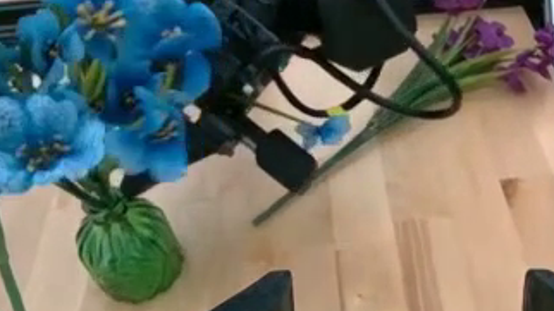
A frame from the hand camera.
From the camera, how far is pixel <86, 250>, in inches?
About 15.1 in
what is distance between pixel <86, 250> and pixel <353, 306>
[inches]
About 7.2 in
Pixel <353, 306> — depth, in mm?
About 384 mm
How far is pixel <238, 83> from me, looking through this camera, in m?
About 0.346 m
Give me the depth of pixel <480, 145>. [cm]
About 47.2 cm
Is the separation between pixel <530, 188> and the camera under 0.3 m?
No
